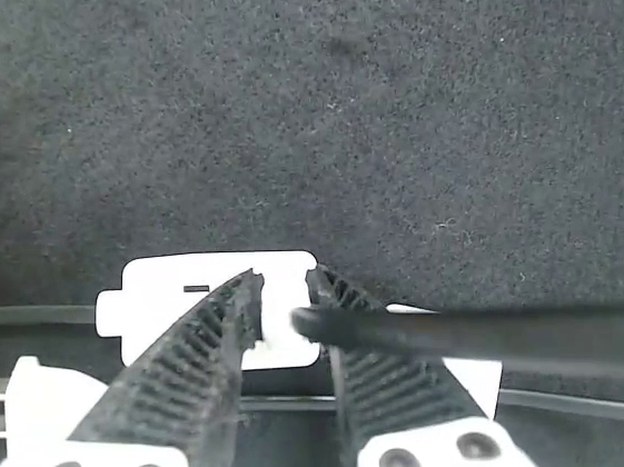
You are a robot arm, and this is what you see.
Can you tell how far the white outlet located at [166, 299] is from the camera?
Answer:
Roughly 13.1 cm
Relative to the camera, is the spot at pixel [607, 404] farther off than the spot at pixel [405, 453]?
Answer:
Yes
Distance of the spot at pixel [244, 97] from the lens?
Answer:
Roughly 14.6 cm
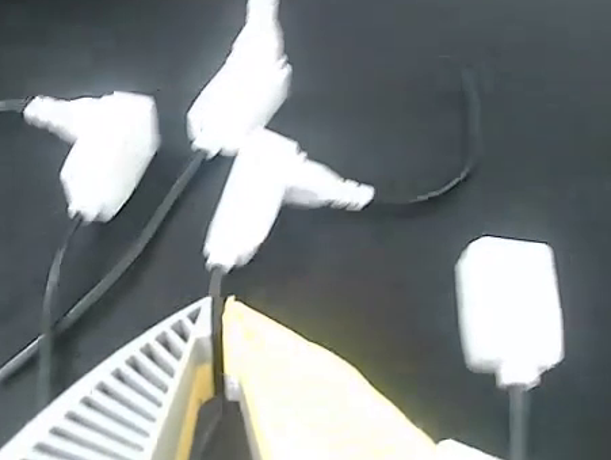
Can you tell how far the spot at pixel [514, 10] is from the camera?
Answer:
Roughly 38.2 cm
Relative to the camera, is the socket located at [510, 301] farther off than the spot at pixel [548, 228]?
Answer:
No
Distance of the spot at pixel [332, 258] from the lens?
Answer:
Roughly 26.4 cm
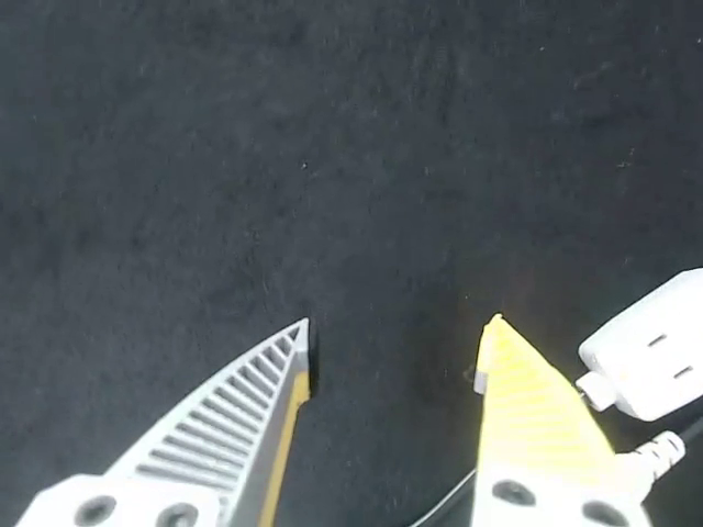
Can you tell how far the socket located at [649, 346] is from the camera?
Answer:
Roughly 15.5 cm
Relative to the camera, is the spot at pixel [676, 300] farther off than the spot at pixel [231, 236]?
Answer:
No
Distance of the spot at pixel [310, 270] from the lens?
Answer:
Roughly 18.3 cm
